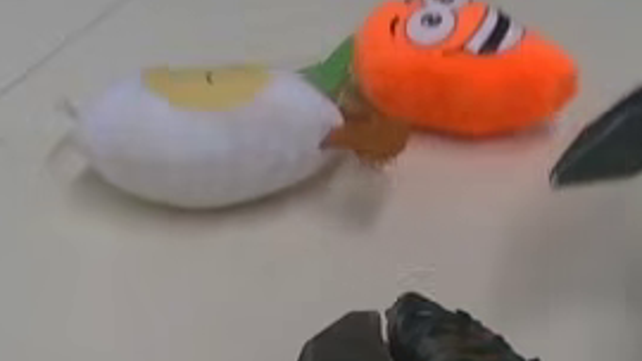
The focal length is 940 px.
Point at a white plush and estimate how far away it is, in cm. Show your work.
Pixel: (186, 157)
Endpoints: (77, 143), (324, 138)
Size in pixels = √((324 − 77)² + (143 − 138)²) = 247 px
True size ≈ 9.0 cm
Distance from the camera = focal length × true size / size in pixels = 940 × 9.0 / 247 = 34.3 cm
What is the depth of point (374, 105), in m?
0.394
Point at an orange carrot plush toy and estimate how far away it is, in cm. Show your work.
Pixel: (441, 62)
Endpoints: (355, 64), (573, 70)
Size in pixels = √((573 − 355)² + (70 − 64)²) = 218 px
True size ≈ 8.9 cm
Distance from the camera = focal length × true size / size in pixels = 940 × 8.9 / 218 = 38.4 cm
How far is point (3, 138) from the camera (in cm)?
37.3
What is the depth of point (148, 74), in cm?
34.1
